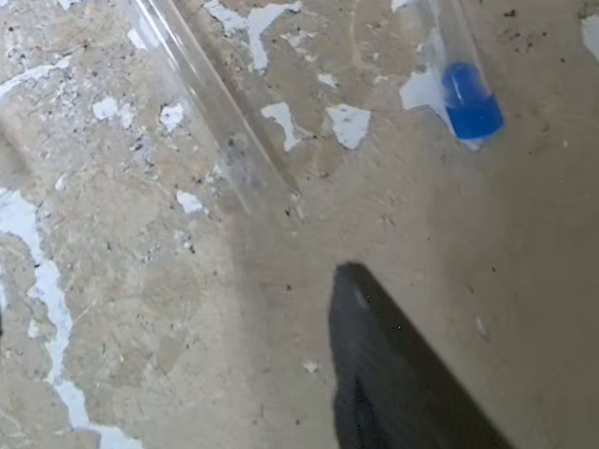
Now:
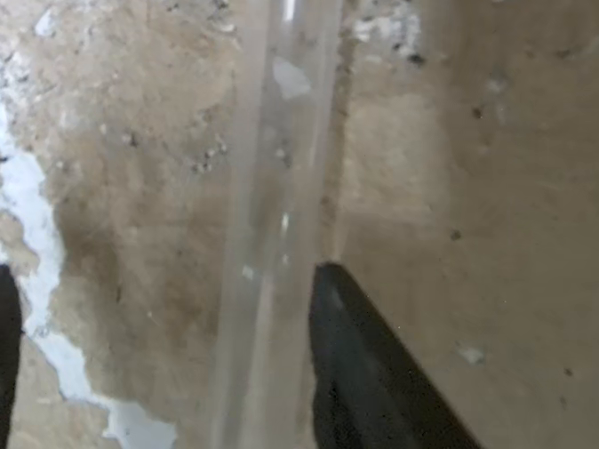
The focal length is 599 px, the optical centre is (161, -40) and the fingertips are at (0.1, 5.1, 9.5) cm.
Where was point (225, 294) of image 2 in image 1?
[166, 340]
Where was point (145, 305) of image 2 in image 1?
[119, 354]
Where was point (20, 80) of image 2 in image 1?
[47, 217]
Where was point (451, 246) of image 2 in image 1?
[287, 295]
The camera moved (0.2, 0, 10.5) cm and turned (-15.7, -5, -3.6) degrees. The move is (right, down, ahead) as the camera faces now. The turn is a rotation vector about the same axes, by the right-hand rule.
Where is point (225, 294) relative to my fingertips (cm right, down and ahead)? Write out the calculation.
Match in image 1: (166, 340)
Lens distortion: small, but non-square pixels can throw off triangulation
Depth ≈ 11.2 cm
Right of the camera ≈ 1.2 cm
Down from the camera ≈ 5.8 cm
From the fingertips = (right, down, depth) − fingertips = (1.2, 5.8, 11.2) − (0.1, 5.1, 9.5) = (1.1, 0.7, 1.7) cm
Would closing now pinch that exact spot? maybe
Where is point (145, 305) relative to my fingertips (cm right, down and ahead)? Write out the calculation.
Match in image 1: (119, 354)
Lens distortion: small, but non-square pixels can throw off triangulation
Depth ≈ 11.2 cm
Right of the camera ≈ -0.3 cm
Down from the camera ≈ 6.0 cm
From the fingertips = (right, down, depth) − fingertips = (-0.3, 6.0, 11.2) − (0.1, 5.1, 9.5) = (-0.4, 0.9, 1.7) cm
Would closing now pinch that exact spot? maybe
